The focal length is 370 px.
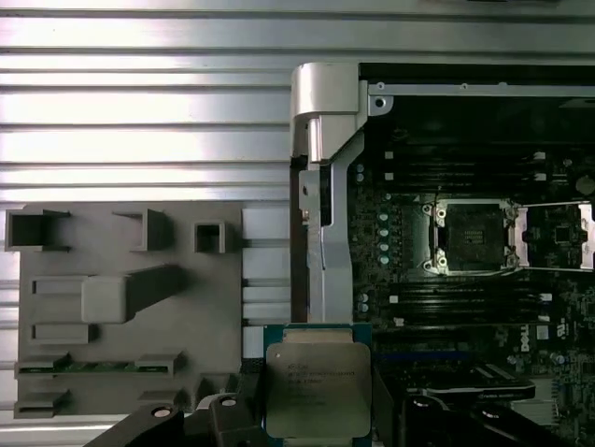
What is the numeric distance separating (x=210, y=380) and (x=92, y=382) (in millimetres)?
117

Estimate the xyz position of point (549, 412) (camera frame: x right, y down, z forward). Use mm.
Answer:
(245, 184, 356)

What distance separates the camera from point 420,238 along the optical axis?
1.186 ft

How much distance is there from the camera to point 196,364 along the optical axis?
0.36 metres

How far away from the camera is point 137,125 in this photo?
0.38 meters

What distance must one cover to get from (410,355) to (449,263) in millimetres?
97

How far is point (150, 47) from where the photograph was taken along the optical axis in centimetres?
38.4

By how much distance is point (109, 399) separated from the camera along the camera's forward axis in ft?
1.18

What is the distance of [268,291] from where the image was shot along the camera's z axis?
1.234ft

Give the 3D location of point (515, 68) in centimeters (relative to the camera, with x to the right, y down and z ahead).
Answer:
(12.8, -9.1, 21.8)

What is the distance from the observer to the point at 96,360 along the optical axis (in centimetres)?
36.1

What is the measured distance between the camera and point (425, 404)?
0.11m

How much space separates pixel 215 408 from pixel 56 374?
0.32m

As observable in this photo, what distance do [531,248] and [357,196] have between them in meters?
0.18

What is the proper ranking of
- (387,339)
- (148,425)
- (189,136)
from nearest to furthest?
(148,425)
(387,339)
(189,136)

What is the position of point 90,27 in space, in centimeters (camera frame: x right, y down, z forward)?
(-21.6, -20.4, 38.3)

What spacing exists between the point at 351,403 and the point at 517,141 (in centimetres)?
32.4

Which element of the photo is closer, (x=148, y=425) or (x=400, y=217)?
(x=148, y=425)

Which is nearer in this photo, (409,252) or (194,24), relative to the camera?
(409,252)

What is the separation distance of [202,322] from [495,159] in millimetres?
333

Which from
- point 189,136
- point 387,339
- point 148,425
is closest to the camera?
point 148,425

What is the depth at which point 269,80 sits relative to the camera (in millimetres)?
387
